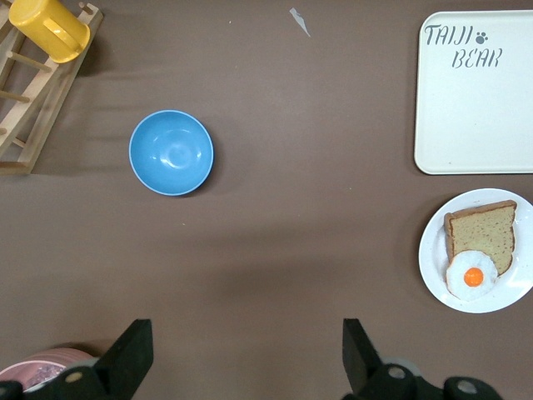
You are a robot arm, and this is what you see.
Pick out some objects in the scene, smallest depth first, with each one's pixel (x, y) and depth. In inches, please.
yellow mug: [47, 23], 17.1 in
bread slice: [487, 229], 21.2 in
wooden mug rack: [30, 120], 21.5 in
fried egg: [470, 274], 21.6 in
blue bowl: [171, 152], 21.7 in
white tray: [475, 109], 21.7 in
white plate: [514, 284], 22.2 in
pink cup: [43, 366], 22.8 in

